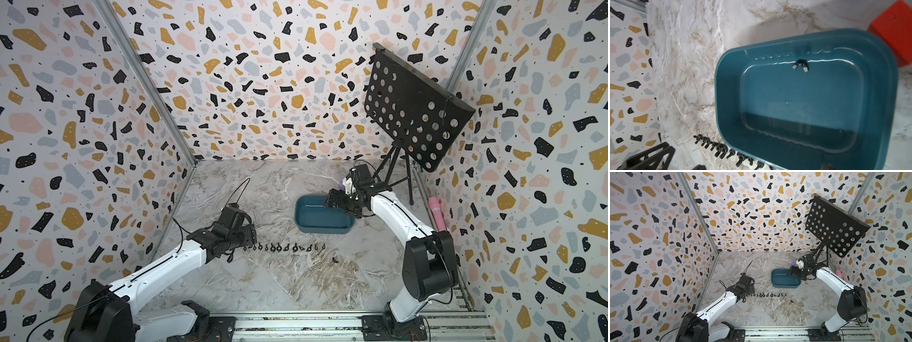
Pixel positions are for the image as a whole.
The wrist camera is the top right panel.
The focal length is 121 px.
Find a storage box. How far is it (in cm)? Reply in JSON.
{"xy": [799, 106], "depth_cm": 21.1}
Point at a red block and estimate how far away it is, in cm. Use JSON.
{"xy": [903, 32], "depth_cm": 12.1}
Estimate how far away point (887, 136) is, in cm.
10.9
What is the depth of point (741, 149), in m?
0.21
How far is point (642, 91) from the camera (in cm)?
57.3
